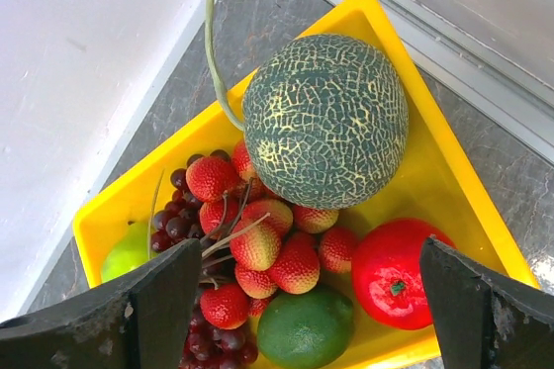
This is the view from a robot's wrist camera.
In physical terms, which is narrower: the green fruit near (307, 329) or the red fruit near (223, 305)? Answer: red fruit
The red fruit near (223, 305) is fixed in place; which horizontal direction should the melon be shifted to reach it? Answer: left
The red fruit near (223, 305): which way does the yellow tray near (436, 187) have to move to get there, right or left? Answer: left
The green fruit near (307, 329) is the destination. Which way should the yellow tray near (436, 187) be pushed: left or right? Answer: left
